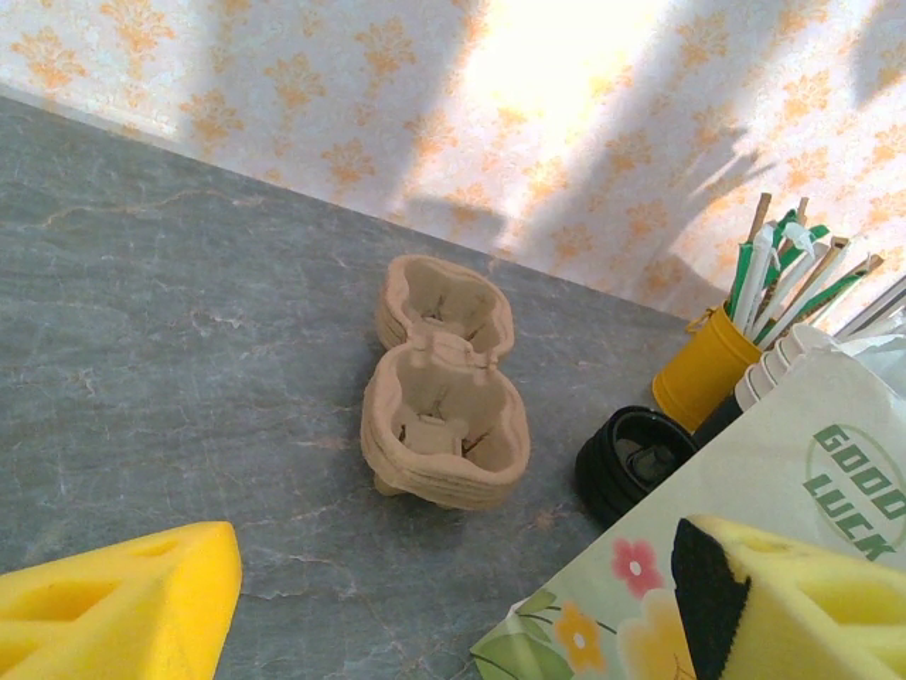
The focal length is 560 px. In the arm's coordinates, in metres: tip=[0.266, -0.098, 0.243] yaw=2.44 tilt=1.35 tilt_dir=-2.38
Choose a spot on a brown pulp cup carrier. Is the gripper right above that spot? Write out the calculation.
Brown pulp cup carrier: at (445, 428)
Where the gripper would land: below the image
Offset right in the image ~ 0.085 m
Offset up in the image ~ 0.213 m
Image right, in the arm's axes = (cos(yaw), sin(yaw)) = (cos(2.44), sin(2.44)) = (-0.764, 0.645)
Image up, in the arm's axes = (-sin(yaw), cos(yaw)) = (-0.645, -0.764)
Move = offset right * image right + offset up * image up = 0.085 * (-0.764, 0.645) + 0.213 * (-0.645, -0.764) = (-0.202, -0.108) m
New position = tip + move = (0.266, -0.098) + (-0.202, -0.108) = (0.064, -0.206) m
Distance to move = sqrt((-0.202)**2 + (-0.108)**2) = 0.229 m
Lined up (within 0.02 m)? 0.229 >= 0.02, so no
